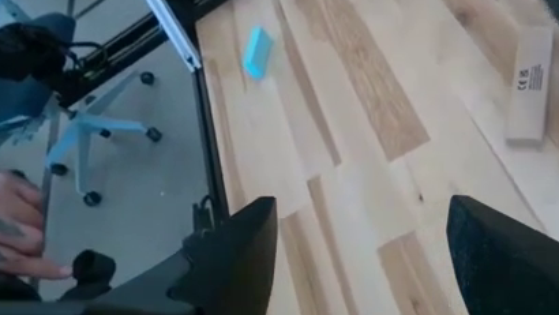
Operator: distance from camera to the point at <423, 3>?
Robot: about 49.8 centimetres
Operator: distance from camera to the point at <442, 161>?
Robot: about 40.0 centimetres
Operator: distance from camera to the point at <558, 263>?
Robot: about 6.5 centimetres
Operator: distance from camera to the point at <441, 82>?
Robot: about 43.9 centimetres
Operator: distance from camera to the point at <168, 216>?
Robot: about 182.5 centimetres
